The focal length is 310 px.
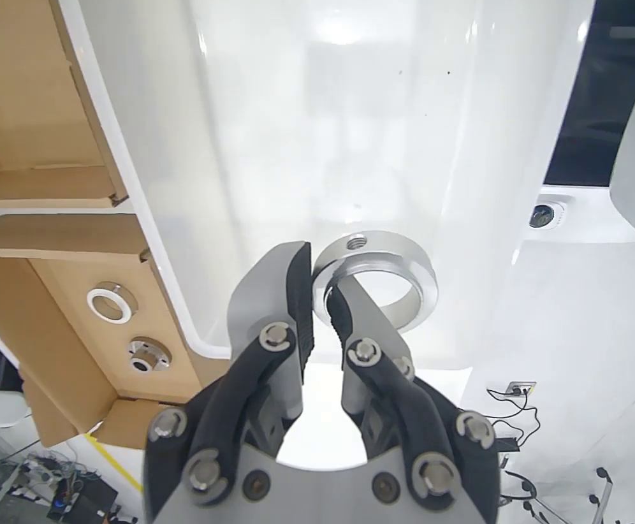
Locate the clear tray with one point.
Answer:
(332, 123)

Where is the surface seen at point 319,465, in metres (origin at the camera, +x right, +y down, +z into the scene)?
(0.004, 0.353, 0.507)

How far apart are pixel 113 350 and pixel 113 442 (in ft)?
0.456

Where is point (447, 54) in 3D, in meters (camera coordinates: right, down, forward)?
(0.080, -0.127, 0.184)

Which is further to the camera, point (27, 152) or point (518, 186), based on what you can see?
point (27, 152)

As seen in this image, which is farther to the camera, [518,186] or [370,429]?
[518,186]

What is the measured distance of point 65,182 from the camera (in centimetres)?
22.3

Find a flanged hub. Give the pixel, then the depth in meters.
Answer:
(147, 356), 0.364 meters

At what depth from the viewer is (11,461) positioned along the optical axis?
286.1cm

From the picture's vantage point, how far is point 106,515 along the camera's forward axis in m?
2.665

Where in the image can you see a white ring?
(109,305)

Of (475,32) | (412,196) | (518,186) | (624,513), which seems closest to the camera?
(475,32)

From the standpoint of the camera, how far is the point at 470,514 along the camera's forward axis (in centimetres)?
5.2

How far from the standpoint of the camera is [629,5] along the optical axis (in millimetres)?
187

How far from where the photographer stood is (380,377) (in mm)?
80

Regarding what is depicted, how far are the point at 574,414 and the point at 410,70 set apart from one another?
214.5 cm

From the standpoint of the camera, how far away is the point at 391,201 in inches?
9.42

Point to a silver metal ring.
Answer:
(377, 280)

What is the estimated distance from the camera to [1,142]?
0.249 meters

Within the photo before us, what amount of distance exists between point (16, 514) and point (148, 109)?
457.4 cm

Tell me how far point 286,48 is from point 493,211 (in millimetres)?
187
